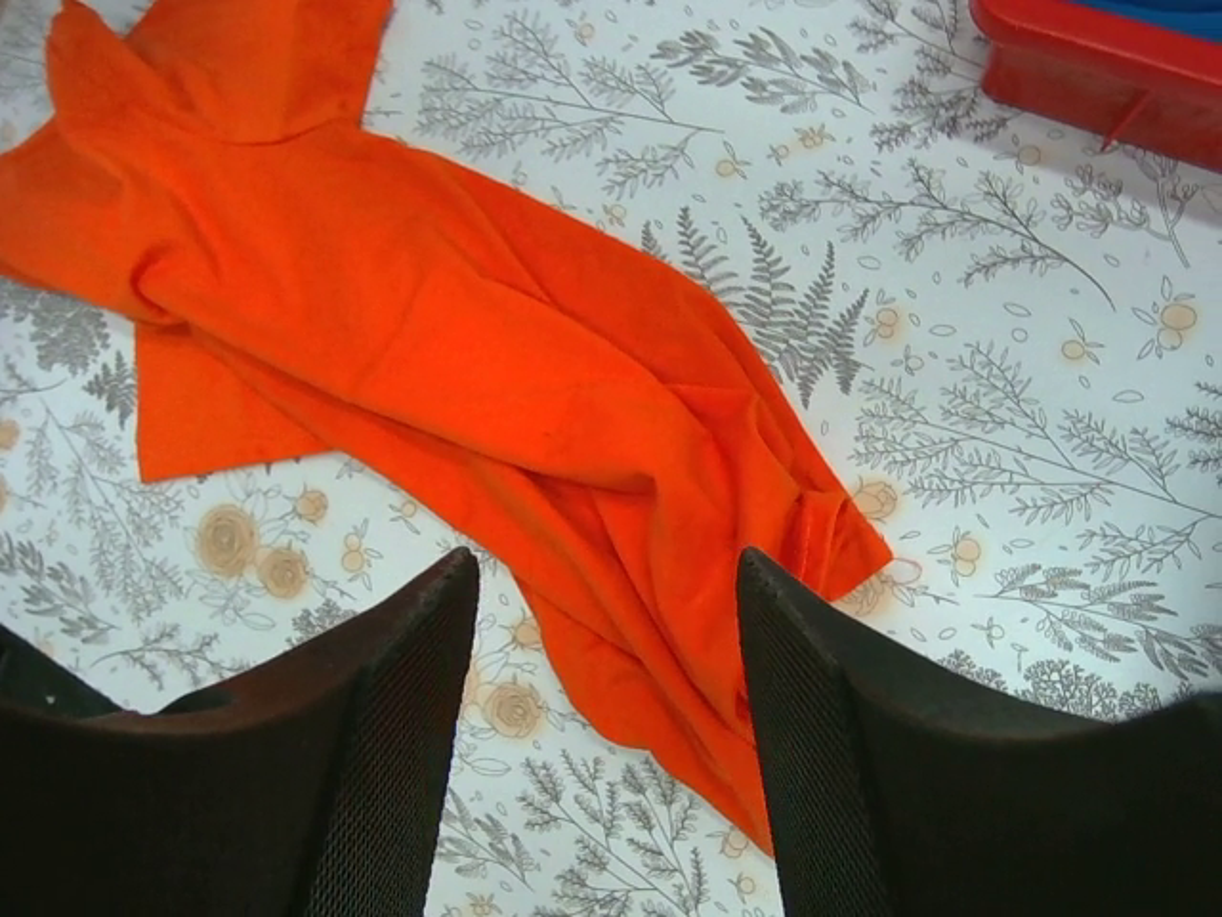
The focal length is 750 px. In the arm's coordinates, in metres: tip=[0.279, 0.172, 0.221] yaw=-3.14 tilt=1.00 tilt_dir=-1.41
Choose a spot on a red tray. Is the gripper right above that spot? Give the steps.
Red tray: pixel (1138, 85)
Spot straight below the gripper: (706, 555)
Offset right in the image ≈ 0.158 m
Offset up in the image ≈ 0.165 m
Image right, in the arm's axes = (cos(yaw), sin(yaw)) = (cos(-3.14), sin(-3.14)) = (-1.000, -0.002)
Image up, in the arm's axes = (-sin(yaw), cos(yaw)) = (0.002, -1.000)
Move = offset right · image right + offset up · image up = 0.158 · (-1.000, -0.002) + 0.165 · (0.002, -1.000) = (-0.158, -0.165) m
Target = tip + move = (0.279, 0.172) + (-0.158, -0.165) = (0.121, 0.007) m
Distance to move = √((-0.158)² + (-0.165)²) = 0.228 m
Lined up (within 0.02 m)? 0.228 ≥ 0.02, so no
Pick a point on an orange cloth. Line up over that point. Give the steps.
Orange cloth: pixel (329, 287)
Spot straight below the gripper: (706, 555)
Offset right in the image ≈ -0.193 m
Offset up in the image ≈ 0.134 m
Image right, in the arm's axes = (cos(yaw), sin(yaw)) = (cos(-3.14), sin(-3.14)) = (-1.000, -0.002)
Image up, in the arm's axes = (-sin(yaw), cos(yaw)) = (0.002, -1.000)
Move = offset right · image right + offset up · image up = -0.193 · (-1.000, -0.002) + 0.134 · (0.002, -1.000) = (0.193, -0.134) m
Target = tip + move = (0.279, 0.172) + (0.193, -0.134) = (0.472, 0.038) m
Distance to move = √(0.193² + (-0.134)²) = 0.235 m
Lined up to begin with (within 0.02 m)? 0.235 ≥ 0.02, so no
